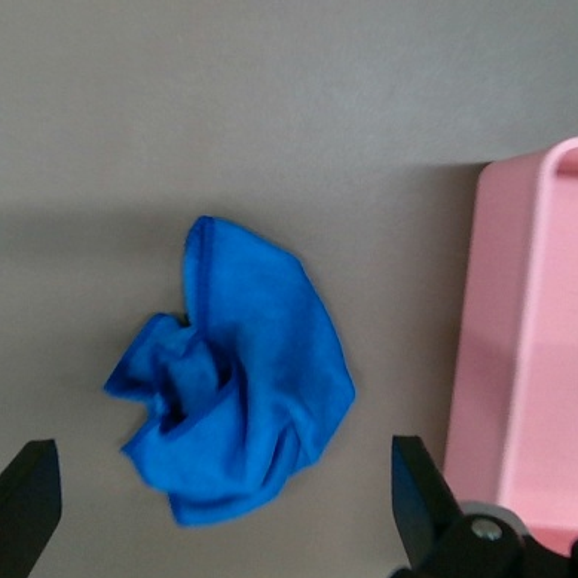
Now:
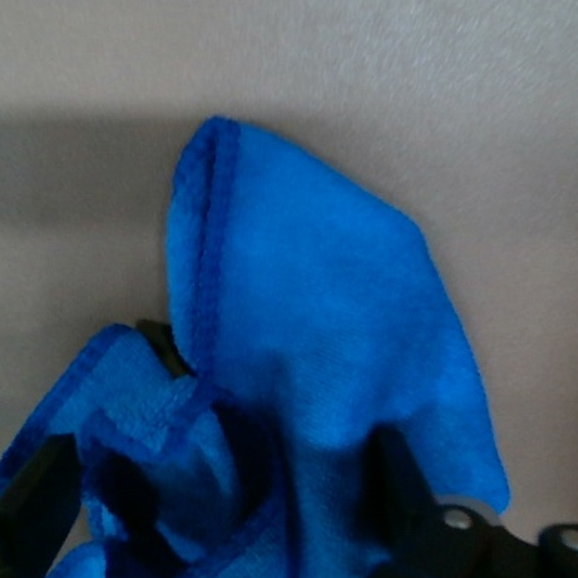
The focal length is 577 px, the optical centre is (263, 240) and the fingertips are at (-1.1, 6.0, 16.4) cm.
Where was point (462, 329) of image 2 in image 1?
[324, 307]
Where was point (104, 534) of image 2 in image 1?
[157, 415]
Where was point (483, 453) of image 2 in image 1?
[338, 368]
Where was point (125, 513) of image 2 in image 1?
[167, 398]
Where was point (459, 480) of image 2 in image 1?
[326, 381]
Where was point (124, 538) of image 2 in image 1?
[167, 412]
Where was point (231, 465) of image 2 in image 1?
[213, 366]
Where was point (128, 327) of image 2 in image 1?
[166, 314]
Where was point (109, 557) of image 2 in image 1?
[161, 423]
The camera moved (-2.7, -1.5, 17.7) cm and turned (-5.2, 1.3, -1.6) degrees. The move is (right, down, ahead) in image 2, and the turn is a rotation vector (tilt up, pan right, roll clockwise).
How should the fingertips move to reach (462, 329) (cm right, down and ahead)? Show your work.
Match in image 1: (324, 307)
Lens distortion: small
Without the rotation = (324, 307) rotated by (5.2, -1.3, 1.6) degrees = (309, 256)
Parallax in x = 309 - 462 = -153 px
Pixels from centre = 309 - 263 = 46 px
Depth = (focal length * move right - pixels from centre * move ahead) / parallax = (577 * (-2.7) - 46 * 17.7) / (-153) = (-1557.9 - 814.2) / (-153) = -2372.1 / (-153) = 15.5 cm
Right of the camera = (x - centre x) * depth / focal length = (462 - 263) * 15.5 / 577 = 5.3 cm
Down from the camera = (y - centre y) * depth / focal length = (329 - 240) * 15.5 / 577 = 2.4 cm
From the fingertips = (right, down, depth) - fingertips = (5.3, 2.4, 15.5) - (-1.1, 6.0, 16.4) = (6.4, -3.6, -0.9) cm
Between the fingers? no
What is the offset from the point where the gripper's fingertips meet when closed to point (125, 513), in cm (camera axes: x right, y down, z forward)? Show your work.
Match in image 1: (167, 398)
Lens distortion: small
Without the rotation = (167, 398) rotated by (5.2, -1.3, 1.6) degrees = (152, 341)
Parallax in y = 341 - 513 = -172 px
Pixels from centre = 341 - 240 = 101 px
Depth = (focal length * move down - pixels from centre * move ahead) / parallax = (577 * (-1.5) - 101 * 17.7) / (-172) = (-865.5 - 1787.7) / (-172) = -2653.2 / (-172) = 15.4 cm
Right of the camera = (x - centre x) * depth / focal length = (125 - 263) * 15.4 / 577 = -3.7 cm
Down from the camera = (y - centre y) * depth / focal length = (513 - 240) * 15.4 / 577 = 7.3 cm
From the fingertips = (right, down, depth) - fingertips = (-3.7, 7.3, 15.4) - (-1.1, 6.0, 16.4) = (-2.6, 1.3, -1.0) cm
Between the fingers? maybe
